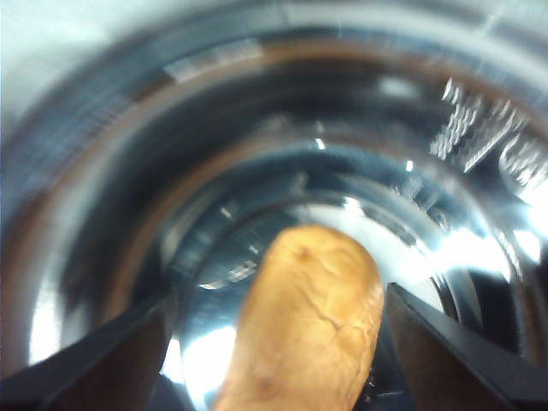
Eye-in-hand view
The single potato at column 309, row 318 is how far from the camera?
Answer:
12.6 cm
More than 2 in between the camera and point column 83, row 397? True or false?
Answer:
true
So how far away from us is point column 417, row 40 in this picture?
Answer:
12.5 cm
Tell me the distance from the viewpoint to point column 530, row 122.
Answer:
12.3 cm
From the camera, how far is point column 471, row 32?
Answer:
11.5 cm
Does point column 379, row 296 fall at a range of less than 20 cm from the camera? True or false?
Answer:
true
